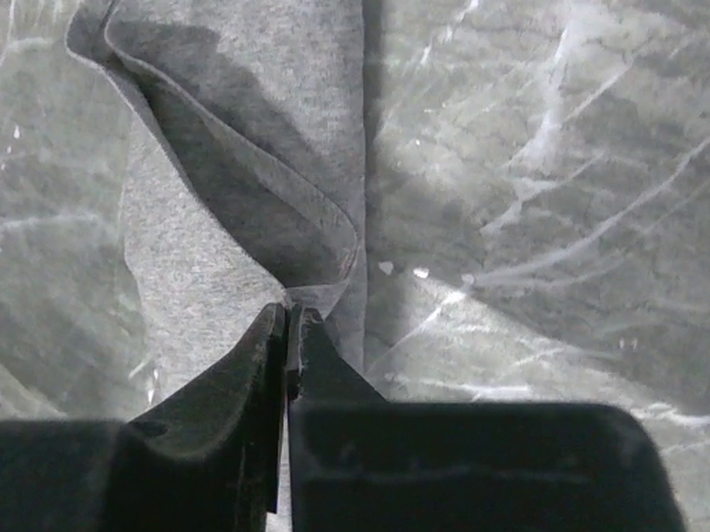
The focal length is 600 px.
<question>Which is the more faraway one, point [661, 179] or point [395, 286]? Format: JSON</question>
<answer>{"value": "point [395, 286]"}</answer>
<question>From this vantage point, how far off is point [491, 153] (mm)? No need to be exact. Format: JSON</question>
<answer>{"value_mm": 151}</answer>
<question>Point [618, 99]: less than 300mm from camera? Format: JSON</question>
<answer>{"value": true}</answer>
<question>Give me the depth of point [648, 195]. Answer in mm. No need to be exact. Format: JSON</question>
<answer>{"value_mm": 138}</answer>
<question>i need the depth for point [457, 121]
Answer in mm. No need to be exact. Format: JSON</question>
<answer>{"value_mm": 153}</answer>
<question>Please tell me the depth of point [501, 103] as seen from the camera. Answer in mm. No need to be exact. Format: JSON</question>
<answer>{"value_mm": 146}</answer>
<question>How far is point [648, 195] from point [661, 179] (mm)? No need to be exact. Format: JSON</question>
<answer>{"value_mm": 4}</answer>
